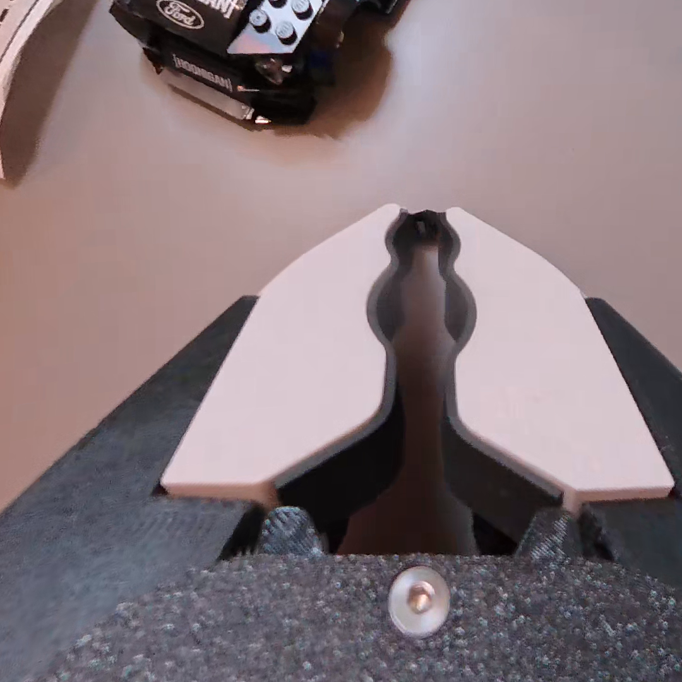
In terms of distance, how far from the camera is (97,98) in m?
0.167

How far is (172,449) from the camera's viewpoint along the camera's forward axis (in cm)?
7.5

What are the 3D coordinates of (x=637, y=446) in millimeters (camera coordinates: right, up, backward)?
(40, -14, -66)

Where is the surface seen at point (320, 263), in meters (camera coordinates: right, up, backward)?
(-0.004, 0.017, -0.104)

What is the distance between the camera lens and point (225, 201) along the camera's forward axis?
157mm

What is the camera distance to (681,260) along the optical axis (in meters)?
0.124

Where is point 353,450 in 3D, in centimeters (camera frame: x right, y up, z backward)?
(0.2, -1.4, -7.2)

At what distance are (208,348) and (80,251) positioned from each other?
10.1cm

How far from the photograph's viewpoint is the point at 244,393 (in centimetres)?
8.1

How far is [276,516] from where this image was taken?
0.066 m

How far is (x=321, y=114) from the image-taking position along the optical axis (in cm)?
14.9

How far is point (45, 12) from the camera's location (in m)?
0.158

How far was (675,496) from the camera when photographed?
0.061 meters

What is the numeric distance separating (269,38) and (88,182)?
77mm
